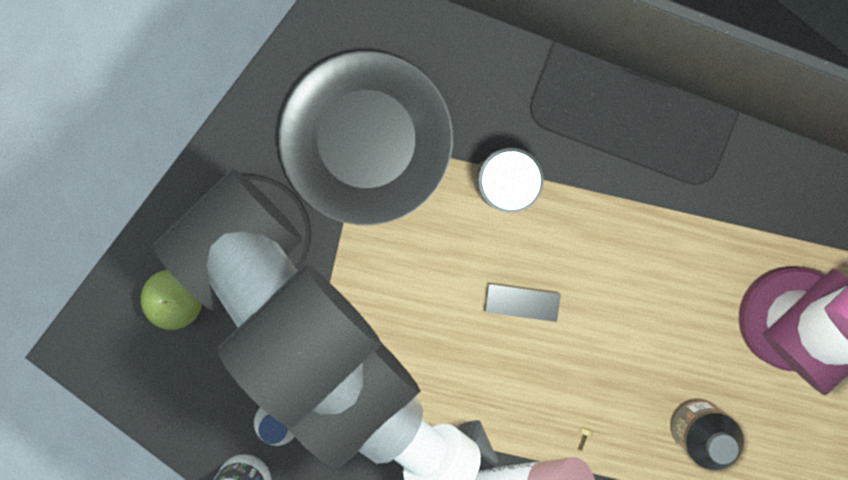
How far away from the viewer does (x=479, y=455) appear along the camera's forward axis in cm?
126.7

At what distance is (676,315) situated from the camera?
143.4 centimetres

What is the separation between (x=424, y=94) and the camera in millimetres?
1408

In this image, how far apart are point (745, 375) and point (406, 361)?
381mm

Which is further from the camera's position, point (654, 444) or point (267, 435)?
point (654, 444)

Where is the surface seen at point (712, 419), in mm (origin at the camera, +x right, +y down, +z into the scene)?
(303, 188, 1343)

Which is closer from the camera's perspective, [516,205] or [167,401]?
[516,205]

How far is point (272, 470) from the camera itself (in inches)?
56.87

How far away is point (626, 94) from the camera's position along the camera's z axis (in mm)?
1413

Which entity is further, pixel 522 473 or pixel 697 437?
pixel 697 437

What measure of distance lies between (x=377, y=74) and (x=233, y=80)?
0.74 meters

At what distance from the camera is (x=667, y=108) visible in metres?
1.41

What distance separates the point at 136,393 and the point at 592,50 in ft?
2.07

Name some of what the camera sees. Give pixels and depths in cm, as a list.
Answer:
- bottle (706,434): 133.2 cm
- plate (365,138): 142.0 cm

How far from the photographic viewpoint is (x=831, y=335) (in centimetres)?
107.2

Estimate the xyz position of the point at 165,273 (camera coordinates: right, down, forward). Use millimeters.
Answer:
(-280, 36, 1389)

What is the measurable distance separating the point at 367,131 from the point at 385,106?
0.03 metres

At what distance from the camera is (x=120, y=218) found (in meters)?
2.11
